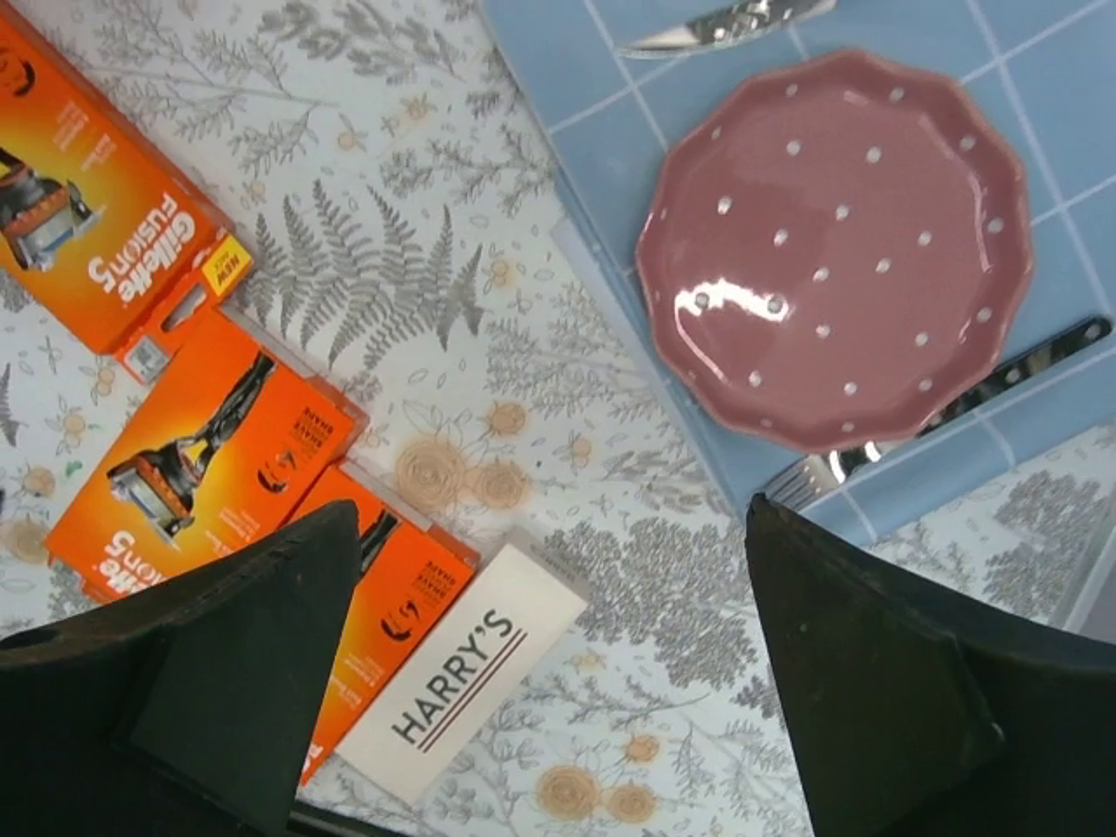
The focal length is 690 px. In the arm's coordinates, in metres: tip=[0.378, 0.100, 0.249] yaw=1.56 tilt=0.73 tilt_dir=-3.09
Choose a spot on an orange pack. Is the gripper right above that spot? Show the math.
Orange pack: pixel (415, 567)
Where the gripper would land: (579, 398)
Error right in the picture ≈ -0.090 m
Error up in the picture ≈ -0.093 m
Picture right, in the arm's axes = (cos(yaw), sin(yaw)) = (cos(1.56), sin(1.56)) = (0.011, 1.000)
Picture up, in the arm's axes = (-sin(yaw), cos(yaw)) = (-1.000, 0.011)
Move = error right × picture right + error up × picture up = -0.090 × (0.011, 1.000) + (-0.093) × (-1.000, 0.011) = (0.092, -0.091) m
Goal = tip + move = (0.378, 0.100) + (0.092, -0.091) = (0.470, 0.009) m
Distance to move = √(0.092² + (-0.091)²) = 0.129 m
Lined up (within 0.02 m)? 0.129 ≥ 0.02, so no
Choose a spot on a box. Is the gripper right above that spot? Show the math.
Box: pixel (525, 597)
Where the gripper would land: (579, 398)
Error right in the picture ≈ -0.028 m
Error up in the picture ≈ -0.105 m
Picture right, in the arm's axes = (cos(yaw), sin(yaw)) = (cos(1.56), sin(1.56)) = (0.011, 1.000)
Picture up, in the arm's axes = (-sin(yaw), cos(yaw)) = (-1.000, 0.011)
Move = error right × picture right + error up × picture up = -0.028 × (0.011, 1.000) + (-0.105) × (-1.000, 0.011) = (0.105, -0.029) m
Goal = tip + move = (0.378, 0.100) + (0.105, -0.029) = (0.483, 0.071) m
Distance to move = √(0.105² + (-0.029)²) = 0.109 m
Lined up (within 0.02 m)? 0.109 ≥ 0.02, so no
